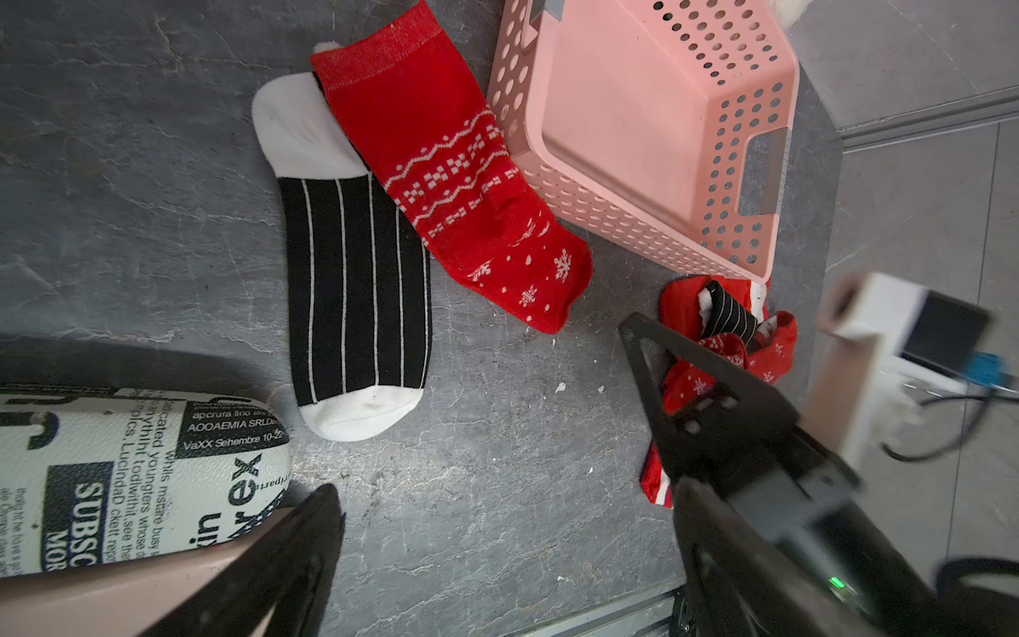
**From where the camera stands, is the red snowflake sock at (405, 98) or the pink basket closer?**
The red snowflake sock.

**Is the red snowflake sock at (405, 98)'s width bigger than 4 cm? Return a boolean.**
True

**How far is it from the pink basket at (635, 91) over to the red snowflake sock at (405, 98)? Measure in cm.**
23.3 cm.

